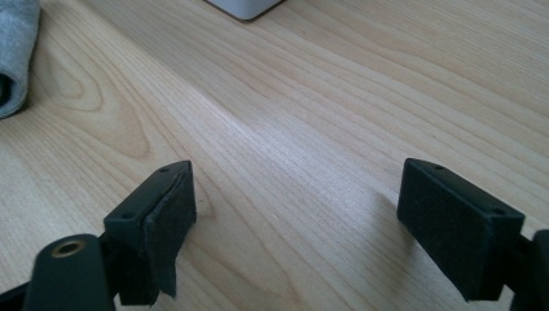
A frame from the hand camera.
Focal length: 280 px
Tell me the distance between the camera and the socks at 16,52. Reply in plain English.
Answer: Roughly 12.7 cm.
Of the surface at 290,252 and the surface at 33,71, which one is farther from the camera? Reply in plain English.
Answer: The surface at 33,71 is further away.
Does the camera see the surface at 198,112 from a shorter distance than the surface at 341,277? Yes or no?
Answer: no
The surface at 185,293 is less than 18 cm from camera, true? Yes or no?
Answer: yes
